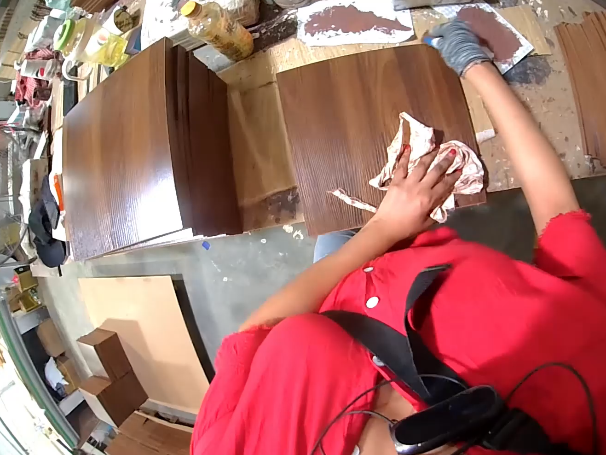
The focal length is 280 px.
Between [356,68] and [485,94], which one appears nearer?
[485,94]

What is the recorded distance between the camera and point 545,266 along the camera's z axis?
0.747ft

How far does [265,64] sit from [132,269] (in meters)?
2.01

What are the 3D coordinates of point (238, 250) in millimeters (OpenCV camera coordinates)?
(-365, 132, 1571)

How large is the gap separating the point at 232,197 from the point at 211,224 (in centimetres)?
10.1

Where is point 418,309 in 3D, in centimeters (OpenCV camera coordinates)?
(9.0, 6.5, 20.3)

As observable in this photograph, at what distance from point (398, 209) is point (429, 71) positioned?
27.0 cm

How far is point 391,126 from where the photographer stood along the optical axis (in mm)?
453

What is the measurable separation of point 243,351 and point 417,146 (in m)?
0.40

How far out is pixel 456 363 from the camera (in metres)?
0.16

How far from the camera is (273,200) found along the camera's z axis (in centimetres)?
53.1

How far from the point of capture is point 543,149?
0.25 m

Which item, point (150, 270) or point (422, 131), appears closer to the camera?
point (422, 131)

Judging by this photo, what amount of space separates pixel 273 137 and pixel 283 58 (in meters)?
0.17

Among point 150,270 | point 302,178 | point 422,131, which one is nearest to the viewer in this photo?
point 422,131

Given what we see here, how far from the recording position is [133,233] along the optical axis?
0.38m

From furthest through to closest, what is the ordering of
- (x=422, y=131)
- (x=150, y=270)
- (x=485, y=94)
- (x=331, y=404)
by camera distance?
(x=150, y=270), (x=422, y=131), (x=485, y=94), (x=331, y=404)

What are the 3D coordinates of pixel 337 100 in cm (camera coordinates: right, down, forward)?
(5.9, -22.9, 47.1)

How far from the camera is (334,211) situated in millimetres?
498

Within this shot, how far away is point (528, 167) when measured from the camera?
0.28 meters

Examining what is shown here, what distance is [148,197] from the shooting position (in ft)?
1.21

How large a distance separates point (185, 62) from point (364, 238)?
413 mm
